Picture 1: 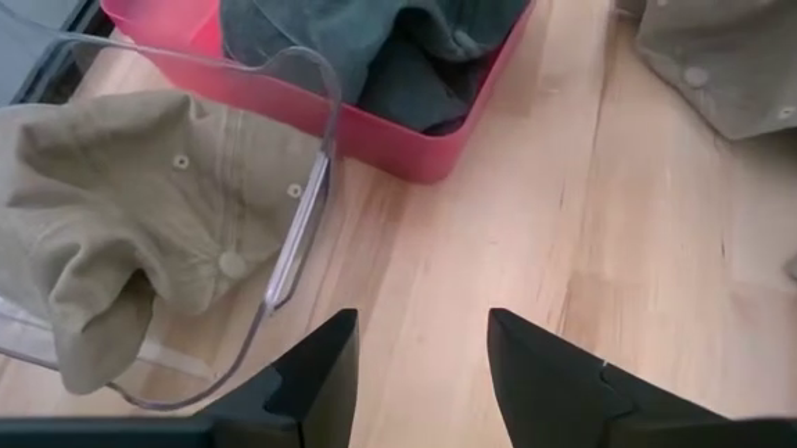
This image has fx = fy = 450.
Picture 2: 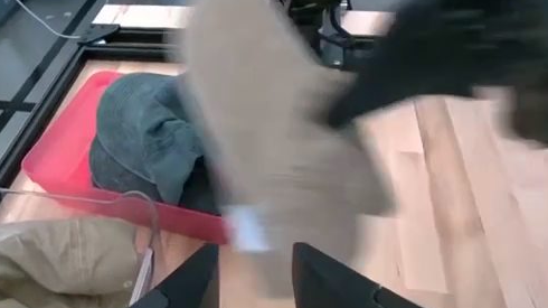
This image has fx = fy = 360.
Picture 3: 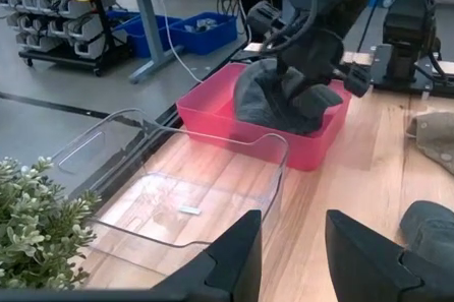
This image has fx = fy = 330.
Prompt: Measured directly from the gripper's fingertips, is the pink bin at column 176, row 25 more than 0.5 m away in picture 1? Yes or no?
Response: No.

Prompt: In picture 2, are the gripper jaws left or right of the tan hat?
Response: right

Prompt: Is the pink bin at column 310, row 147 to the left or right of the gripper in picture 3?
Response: right

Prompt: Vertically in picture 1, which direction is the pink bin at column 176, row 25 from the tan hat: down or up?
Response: up

